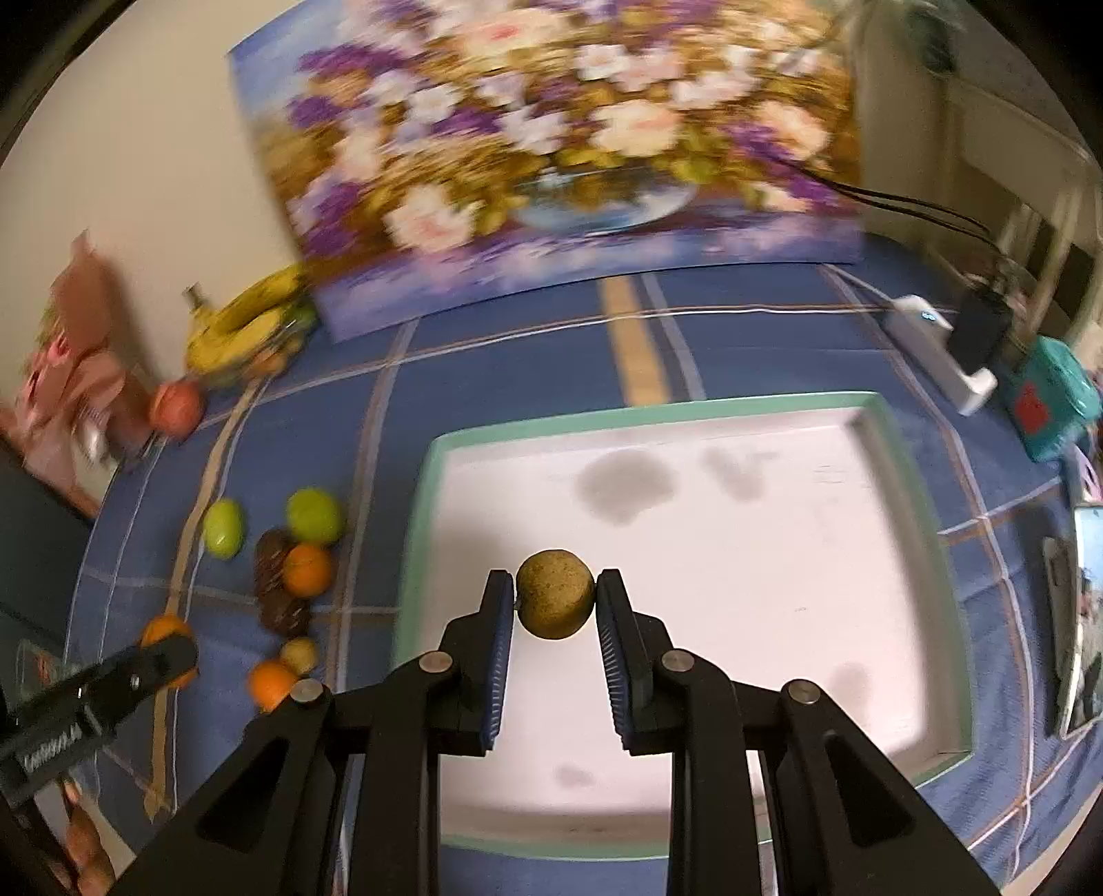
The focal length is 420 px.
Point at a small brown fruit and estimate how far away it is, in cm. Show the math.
Pixel: (555, 603)
Endpoints: (553, 549), (557, 639)
Span in the image = √((557 - 553)² + (639 - 549)²) = 90 px
Physical span ≈ 2.6 cm
Distance = focal length × physical span / span in the image = 420 × 2.6 / 90 = 12.1 cm
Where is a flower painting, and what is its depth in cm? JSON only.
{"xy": [551, 138], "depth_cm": 27.7}
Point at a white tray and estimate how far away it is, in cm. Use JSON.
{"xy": [696, 551], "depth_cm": 21.5}
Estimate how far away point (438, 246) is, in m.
0.347
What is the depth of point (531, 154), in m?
0.287
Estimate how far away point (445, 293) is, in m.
0.382
